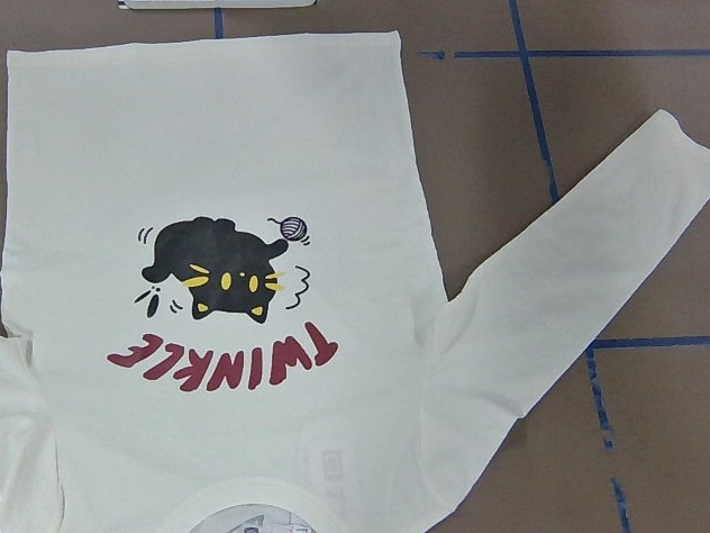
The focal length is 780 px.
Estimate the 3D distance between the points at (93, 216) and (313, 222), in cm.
25.3
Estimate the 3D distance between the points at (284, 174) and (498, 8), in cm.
40.3
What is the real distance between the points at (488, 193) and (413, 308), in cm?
17.8
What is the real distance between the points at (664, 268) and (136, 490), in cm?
64.1
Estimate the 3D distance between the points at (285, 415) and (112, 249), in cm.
26.9
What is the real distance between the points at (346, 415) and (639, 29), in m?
0.685
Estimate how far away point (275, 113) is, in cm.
96.3
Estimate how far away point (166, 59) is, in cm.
98.8
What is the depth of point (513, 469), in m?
0.798
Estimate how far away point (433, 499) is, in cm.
77.5
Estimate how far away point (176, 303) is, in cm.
85.4
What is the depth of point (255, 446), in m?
0.792
